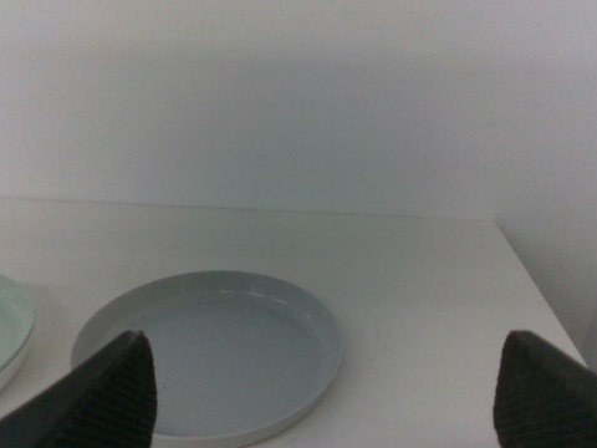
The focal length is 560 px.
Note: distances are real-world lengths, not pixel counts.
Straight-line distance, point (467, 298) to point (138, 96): 0.396 m.
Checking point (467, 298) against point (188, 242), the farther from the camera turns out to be point (188, 242).
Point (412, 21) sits 0.569 m from the camera.
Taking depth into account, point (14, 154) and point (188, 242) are 0.241 m apart.
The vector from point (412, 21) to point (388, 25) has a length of 0.024 m.
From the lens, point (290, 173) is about 0.642 m away.
